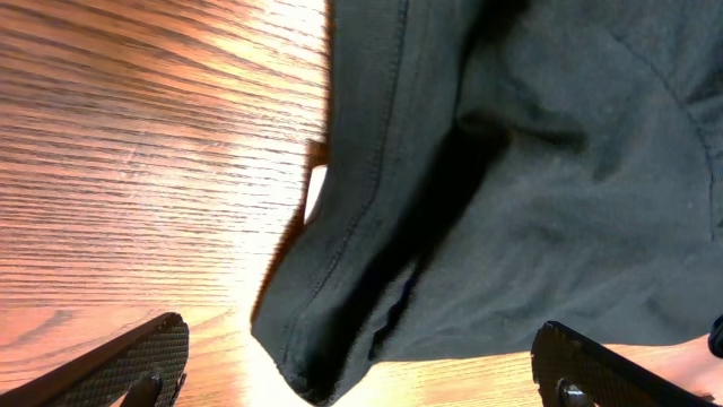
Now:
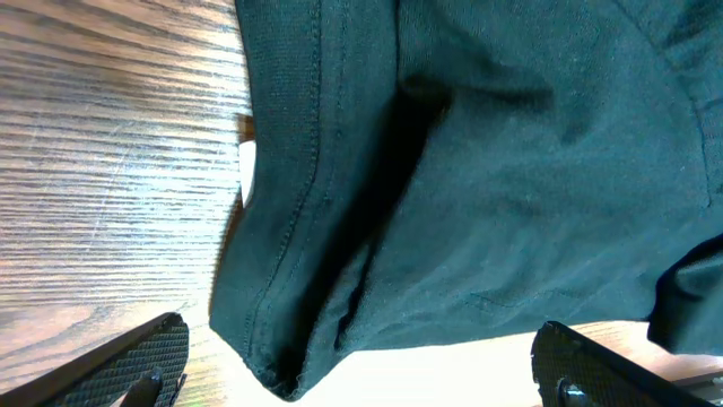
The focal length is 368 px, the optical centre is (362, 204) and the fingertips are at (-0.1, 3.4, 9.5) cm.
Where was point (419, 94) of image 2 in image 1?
[474, 130]
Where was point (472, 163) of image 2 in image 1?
[517, 195]
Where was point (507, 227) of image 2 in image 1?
[535, 251]
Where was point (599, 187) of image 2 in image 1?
[616, 218]
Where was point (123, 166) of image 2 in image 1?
[202, 181]
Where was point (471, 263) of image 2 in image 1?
[502, 283]
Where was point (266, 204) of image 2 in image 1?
[325, 221]
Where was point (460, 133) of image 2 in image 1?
[514, 169]
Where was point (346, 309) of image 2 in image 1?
[385, 321]
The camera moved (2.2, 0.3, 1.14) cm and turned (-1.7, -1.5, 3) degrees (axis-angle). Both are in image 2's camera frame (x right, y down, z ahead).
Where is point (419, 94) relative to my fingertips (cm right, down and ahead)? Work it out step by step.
Match in image 1: (474, 130)
Lens distortion: small
Without the rotation = (474, 130) rotated by (1.7, 1.5, -3) degrees = (481, 112)
Disparity in x = 481 - 419 = 62 px
Pixels from centre = 481 - 362 = 119 px
Depth = (focal length * move right - pixels from centre * move ahead) / disparity = (368 * 2.2 - 119 * 1.14) / 62 = (809.6 - 135.66) / 62 = 673.94 / 62 = 10.9 cm
Right of the camera = (x - centre x) * depth / focal length = (419 - 362) * 10.9 / 368 = 1.7 cm
Down from the camera = (y - centre y) * depth / focal length = (94 - 204) * 10.9 / 368 = -3.3 cm
Offset = (right, down, depth) - fingertips = (1.7, -3.3, 10.9) - (-0.1, 3.4, 9.5) = (1.8, -6.7, 1.4) cm
Would closing now pinch that exact spot? no
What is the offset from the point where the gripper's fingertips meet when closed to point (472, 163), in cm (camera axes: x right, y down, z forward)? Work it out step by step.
Match in image 1: (517, 195)
Lens distortion: small
Without the rotation = (517, 195) rotated by (1.7, 1.5, -3) degrees = (528, 175)
Disparity in x = 528 - 472 = 56 px
Pixels from centre = 528 - 362 = 166 px
Depth = (focal length * move right - pixels from centre * move ahead) / disparity = (368 * 2.2 - 166 * 1.14) / 56 = (809.6 - 189.24) / 56 = 620.36 / 56 = 11.1 cm
Right of the camera = (x - centre x) * depth / focal length = (472 - 362) * 11.1 / 368 = 3.3 cm
Down from the camera = (y - centre y) * depth / focal length = (163 - 204) * 11.1 / 368 = -1.2 cm
Offset = (right, down, depth) - fingertips = (3.3, -1.2, 11.1) - (-0.1, 3.4, 9.5) = (3.4, -4.6, 1.6) cm
Would closing now pinch that exact spot? no
